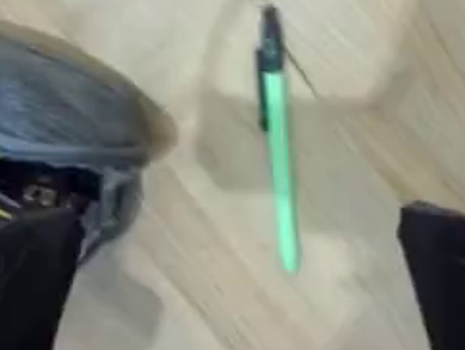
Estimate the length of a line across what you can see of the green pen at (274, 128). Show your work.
Real span ≈ 14.1 cm
Edge pixels: (265, 6), (285, 267)
Apparent span = sqrt((285 - 265)^2 + (267 - 6)^2) = 262 px
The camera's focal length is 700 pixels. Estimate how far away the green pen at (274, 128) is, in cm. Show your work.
Depth = focal length * real span / apparent span = 700 * 14.1 / 262 = 37.7 cm
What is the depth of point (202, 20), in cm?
36.1
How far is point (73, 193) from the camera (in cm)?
36.7
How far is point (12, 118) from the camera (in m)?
0.317
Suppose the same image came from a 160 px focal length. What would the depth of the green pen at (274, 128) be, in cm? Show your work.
Depth = focal length * real span / apparent span = 160 * 14.1 / 262 = 8.6 cm
